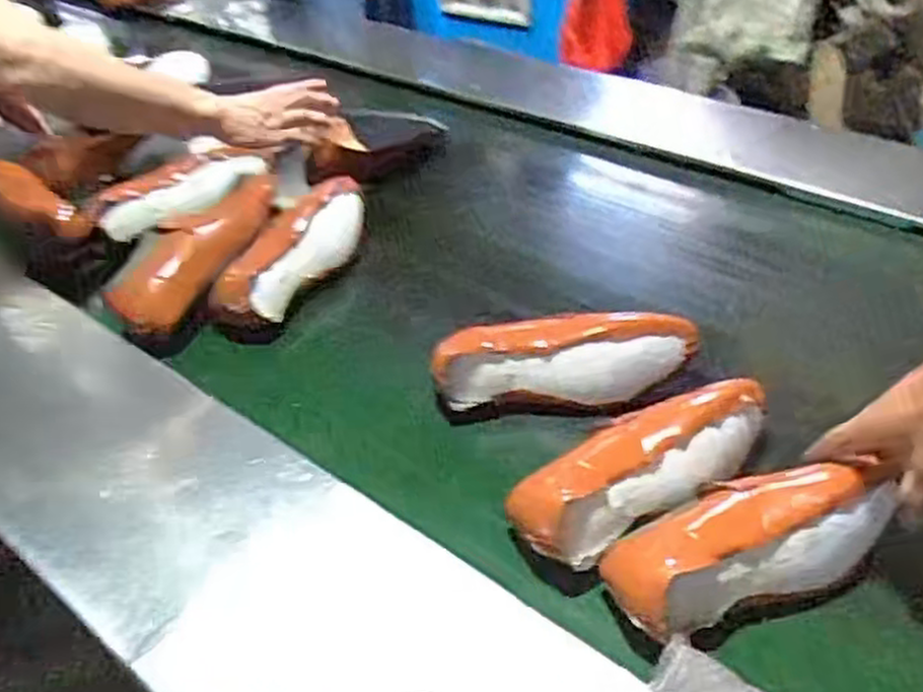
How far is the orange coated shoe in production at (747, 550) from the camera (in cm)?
63.0
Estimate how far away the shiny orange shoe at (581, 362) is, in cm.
82.2
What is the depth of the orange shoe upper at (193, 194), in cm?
110.5
